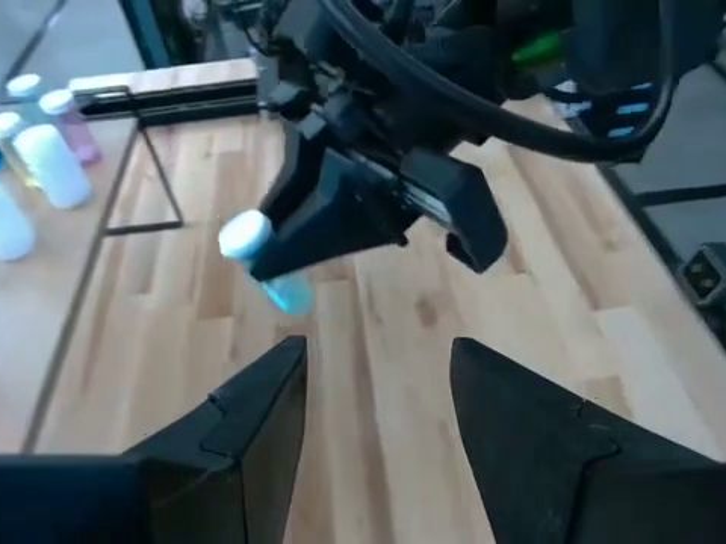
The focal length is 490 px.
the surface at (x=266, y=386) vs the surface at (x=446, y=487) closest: the surface at (x=266, y=386)
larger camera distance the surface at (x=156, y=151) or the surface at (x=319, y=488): the surface at (x=156, y=151)
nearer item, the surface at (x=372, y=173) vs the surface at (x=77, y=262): the surface at (x=372, y=173)
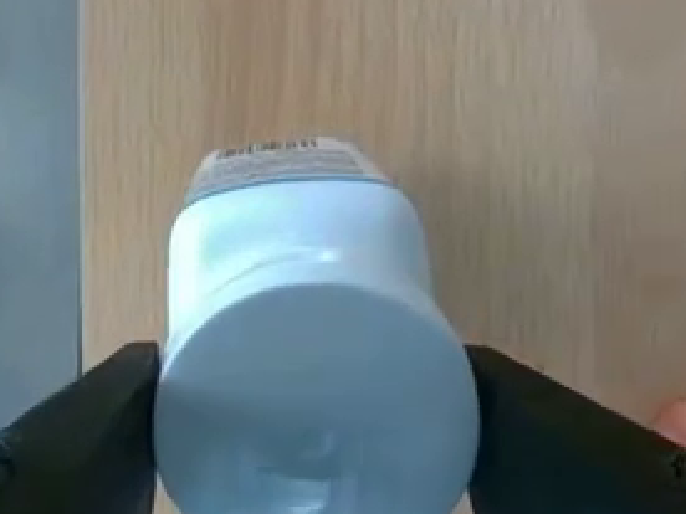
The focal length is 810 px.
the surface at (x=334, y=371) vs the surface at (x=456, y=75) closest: the surface at (x=334, y=371)
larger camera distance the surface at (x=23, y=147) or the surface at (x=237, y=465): the surface at (x=23, y=147)
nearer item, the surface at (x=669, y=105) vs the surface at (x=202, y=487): the surface at (x=202, y=487)
